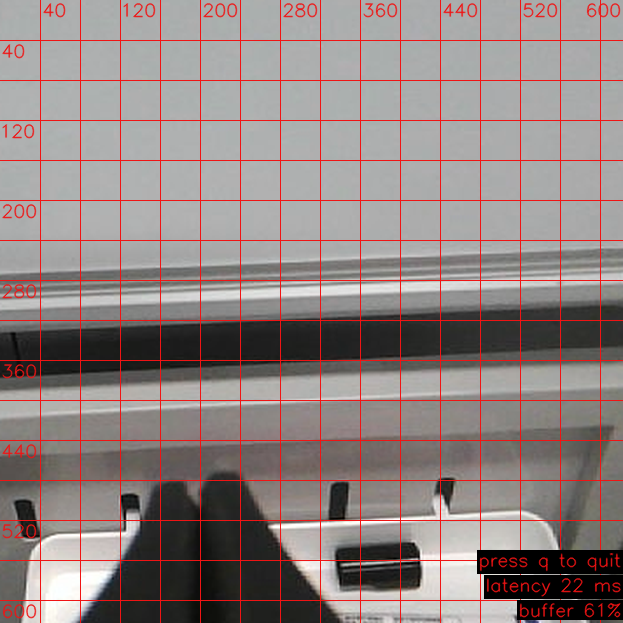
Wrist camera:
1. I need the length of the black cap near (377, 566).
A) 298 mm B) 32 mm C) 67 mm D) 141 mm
B
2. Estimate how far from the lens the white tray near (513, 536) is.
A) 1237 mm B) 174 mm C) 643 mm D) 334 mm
D
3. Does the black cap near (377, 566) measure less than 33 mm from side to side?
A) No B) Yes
B
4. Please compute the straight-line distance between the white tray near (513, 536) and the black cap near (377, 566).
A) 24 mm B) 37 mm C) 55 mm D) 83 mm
C
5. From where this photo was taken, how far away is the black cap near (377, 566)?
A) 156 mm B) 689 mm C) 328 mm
C
